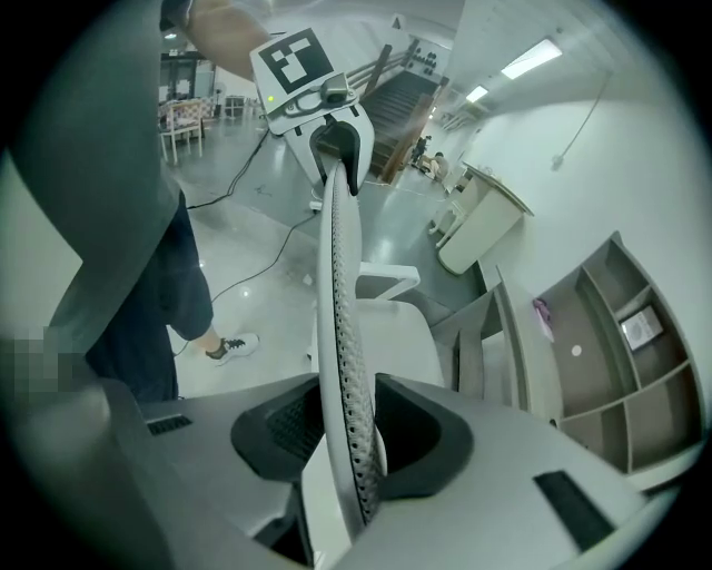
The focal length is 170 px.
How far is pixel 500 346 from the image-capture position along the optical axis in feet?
2.789

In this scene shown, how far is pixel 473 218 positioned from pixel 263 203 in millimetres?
1586

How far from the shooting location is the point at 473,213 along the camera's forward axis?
1.088 m

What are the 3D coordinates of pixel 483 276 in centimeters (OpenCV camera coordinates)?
(119.3, -11.2, 135.7)

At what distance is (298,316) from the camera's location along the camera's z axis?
99.4 cm

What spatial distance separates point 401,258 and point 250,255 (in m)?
1.094

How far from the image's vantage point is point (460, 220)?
1242mm

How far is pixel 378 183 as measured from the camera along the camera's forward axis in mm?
2106

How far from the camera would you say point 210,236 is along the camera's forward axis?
1032 mm

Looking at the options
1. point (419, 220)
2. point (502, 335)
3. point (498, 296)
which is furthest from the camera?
point (419, 220)

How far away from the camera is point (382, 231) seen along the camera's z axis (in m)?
1.343

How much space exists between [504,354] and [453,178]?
5.501ft

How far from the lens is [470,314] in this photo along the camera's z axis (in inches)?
35.27

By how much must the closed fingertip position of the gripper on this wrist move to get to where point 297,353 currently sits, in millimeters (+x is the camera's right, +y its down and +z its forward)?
(-322, 310, 769)

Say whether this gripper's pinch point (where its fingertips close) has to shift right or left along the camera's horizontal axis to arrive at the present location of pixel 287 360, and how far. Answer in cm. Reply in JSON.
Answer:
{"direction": "left", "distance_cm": 36.9}

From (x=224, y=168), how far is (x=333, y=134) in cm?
188.3

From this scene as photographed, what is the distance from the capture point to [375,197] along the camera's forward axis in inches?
68.09

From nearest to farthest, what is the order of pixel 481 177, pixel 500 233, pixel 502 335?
pixel 502 335 → pixel 500 233 → pixel 481 177

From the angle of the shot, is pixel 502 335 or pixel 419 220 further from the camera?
pixel 419 220

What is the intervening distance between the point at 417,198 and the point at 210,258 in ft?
8.630

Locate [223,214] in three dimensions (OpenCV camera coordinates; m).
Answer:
(-1.044, -0.581, 1.045)

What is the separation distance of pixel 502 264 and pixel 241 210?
83.01 inches

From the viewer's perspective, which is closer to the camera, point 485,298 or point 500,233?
point 485,298

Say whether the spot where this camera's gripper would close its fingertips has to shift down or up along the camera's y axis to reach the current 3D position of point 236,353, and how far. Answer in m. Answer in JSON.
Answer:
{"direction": "down", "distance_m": 0.274}

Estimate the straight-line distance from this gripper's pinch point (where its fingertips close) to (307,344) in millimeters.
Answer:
903

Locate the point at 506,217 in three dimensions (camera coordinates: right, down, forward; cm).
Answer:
(104.8, -49.5, 88.6)

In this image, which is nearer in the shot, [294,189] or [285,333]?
[285,333]
